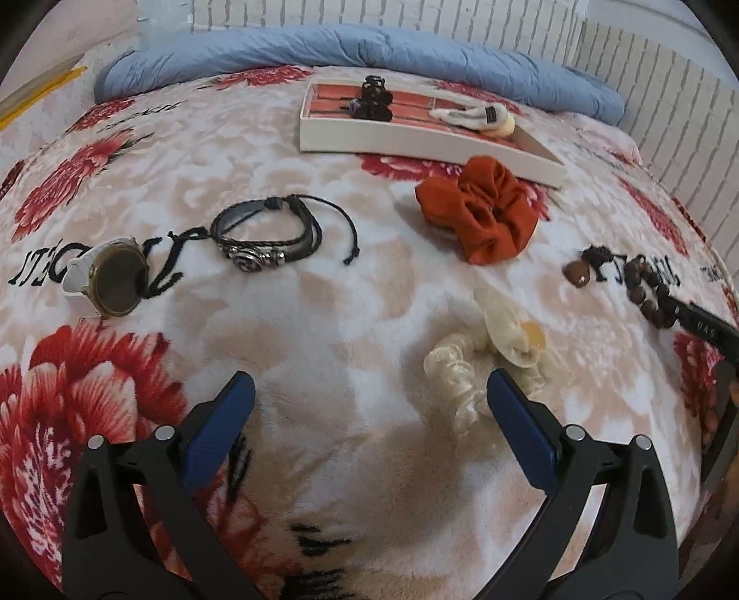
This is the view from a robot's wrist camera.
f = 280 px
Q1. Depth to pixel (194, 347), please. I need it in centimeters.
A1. Looks like 12.1 cm.

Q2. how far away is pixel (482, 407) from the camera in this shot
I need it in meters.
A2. Maybe 0.111 m.

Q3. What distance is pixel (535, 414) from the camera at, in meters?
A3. I'd estimate 0.074 m.

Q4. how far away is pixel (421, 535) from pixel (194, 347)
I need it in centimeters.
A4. I'd say 13.4 cm.

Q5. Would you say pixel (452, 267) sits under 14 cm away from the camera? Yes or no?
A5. no

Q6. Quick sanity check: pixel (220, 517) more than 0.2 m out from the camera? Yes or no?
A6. no

